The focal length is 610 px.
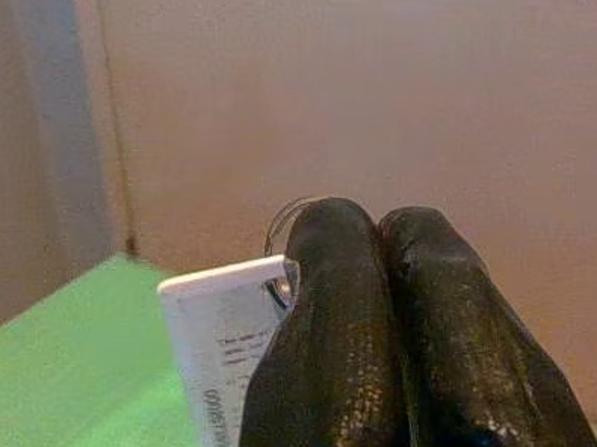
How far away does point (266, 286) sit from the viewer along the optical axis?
11.1cm

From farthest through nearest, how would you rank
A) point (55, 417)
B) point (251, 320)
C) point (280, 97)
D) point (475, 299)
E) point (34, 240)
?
point (34, 240)
point (280, 97)
point (55, 417)
point (251, 320)
point (475, 299)

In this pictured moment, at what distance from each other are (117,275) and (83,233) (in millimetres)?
528

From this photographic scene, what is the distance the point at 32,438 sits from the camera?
371 mm

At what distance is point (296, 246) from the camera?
0.097 metres

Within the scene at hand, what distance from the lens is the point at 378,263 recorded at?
82 mm

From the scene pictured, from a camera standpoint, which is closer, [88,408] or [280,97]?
[88,408]

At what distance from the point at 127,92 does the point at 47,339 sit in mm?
494

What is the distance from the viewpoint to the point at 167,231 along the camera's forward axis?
3.142ft

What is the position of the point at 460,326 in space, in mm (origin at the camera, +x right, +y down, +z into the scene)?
(17, 11, 65)

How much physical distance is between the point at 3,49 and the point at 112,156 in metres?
0.203

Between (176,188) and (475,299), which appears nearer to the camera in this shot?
(475,299)

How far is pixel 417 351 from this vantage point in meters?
0.066

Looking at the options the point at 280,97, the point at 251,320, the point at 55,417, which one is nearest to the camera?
the point at 251,320

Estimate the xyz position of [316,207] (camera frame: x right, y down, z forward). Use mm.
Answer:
(3, -3, 107)

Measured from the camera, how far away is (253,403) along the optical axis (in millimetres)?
65

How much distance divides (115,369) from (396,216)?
360 mm

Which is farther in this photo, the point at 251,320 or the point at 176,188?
the point at 176,188

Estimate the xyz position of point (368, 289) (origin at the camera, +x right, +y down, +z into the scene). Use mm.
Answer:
(8, 8, 71)

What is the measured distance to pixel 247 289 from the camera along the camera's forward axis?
4.39 inches

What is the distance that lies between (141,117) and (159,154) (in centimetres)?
5.9

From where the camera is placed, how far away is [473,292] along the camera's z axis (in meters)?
0.069

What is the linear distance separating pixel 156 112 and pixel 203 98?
0.250ft
